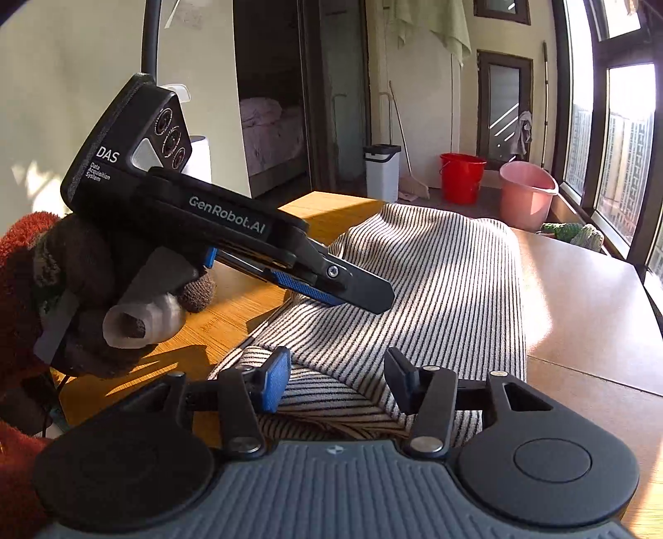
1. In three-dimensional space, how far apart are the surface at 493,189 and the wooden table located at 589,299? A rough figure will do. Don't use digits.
Two hundred twenty-one centimetres
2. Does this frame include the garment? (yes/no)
Yes
